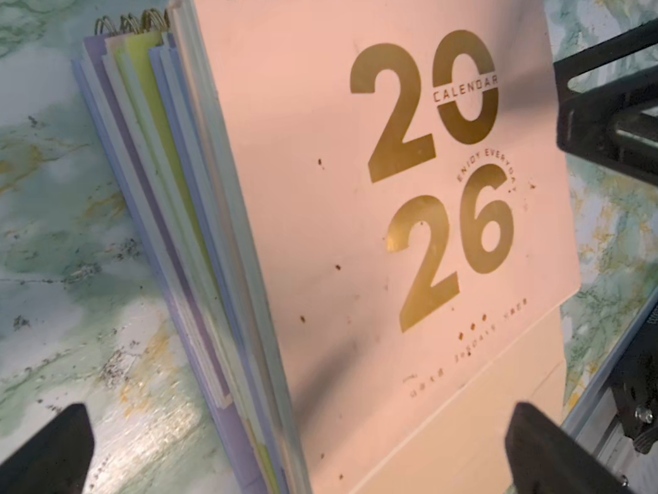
point (389, 422) z-depth	14.2 cm.
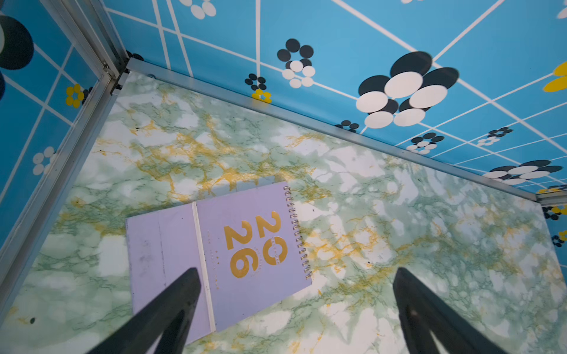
point (97, 215) z-depth	24.5 cm.
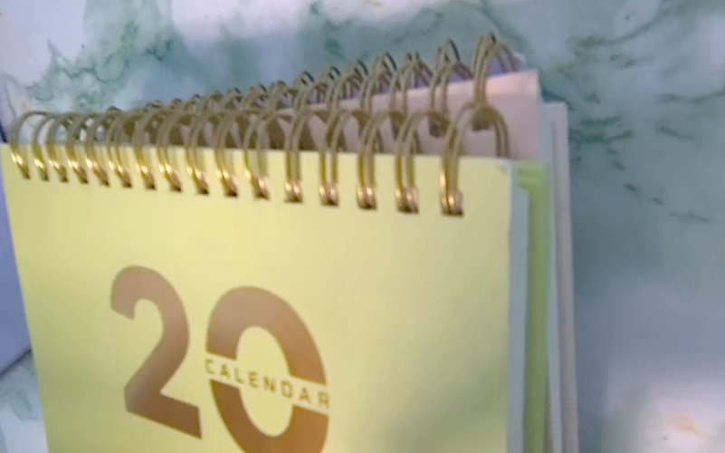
point (458, 447) z-depth	9.7 cm.
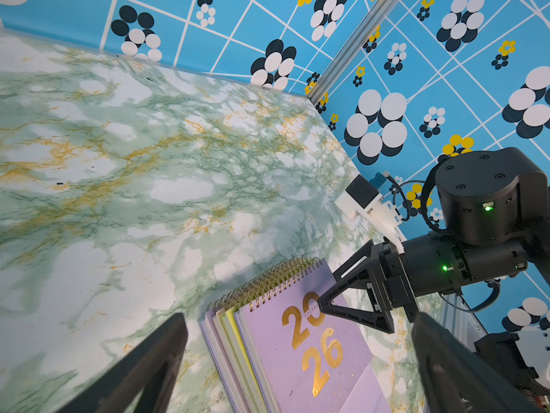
point (444, 111) z-depth	60.3 cm.
